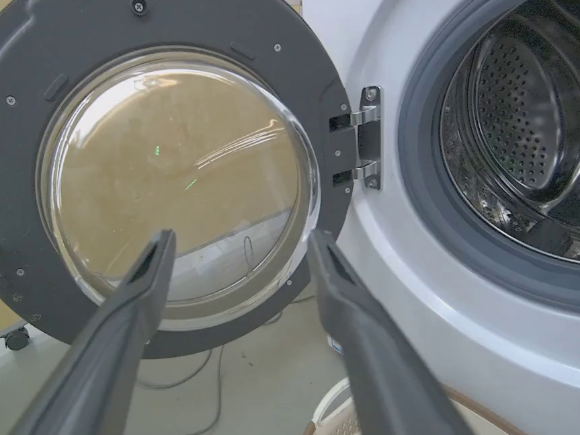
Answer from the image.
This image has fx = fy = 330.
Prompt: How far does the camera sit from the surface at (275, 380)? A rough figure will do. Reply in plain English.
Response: The distance from the camera to the surface at (275, 380) is 67 cm.

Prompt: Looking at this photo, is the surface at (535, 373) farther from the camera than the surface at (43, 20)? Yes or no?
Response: Yes

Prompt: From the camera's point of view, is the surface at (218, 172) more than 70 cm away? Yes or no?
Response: No

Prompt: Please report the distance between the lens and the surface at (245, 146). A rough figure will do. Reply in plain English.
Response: From the look of it, the surface at (245, 146) is 35 cm from the camera.

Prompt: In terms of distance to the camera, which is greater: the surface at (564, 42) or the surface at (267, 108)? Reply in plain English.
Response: Depth comparison of the surface at (564, 42) and the surface at (267, 108): the farther is the surface at (564, 42).

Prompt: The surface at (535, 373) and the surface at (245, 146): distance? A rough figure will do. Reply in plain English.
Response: distance from the surface at (535, 373) to the surface at (245, 146) is roughly 41 cm

